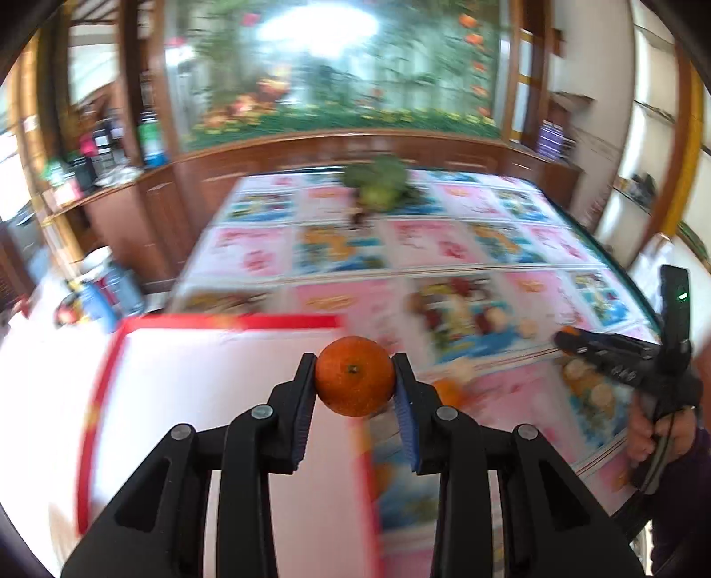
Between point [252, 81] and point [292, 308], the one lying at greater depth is point [252, 81].
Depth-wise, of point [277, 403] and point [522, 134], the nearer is point [277, 403].
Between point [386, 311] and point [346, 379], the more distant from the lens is point [386, 311].
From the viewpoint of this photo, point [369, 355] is 99 millimetres away.
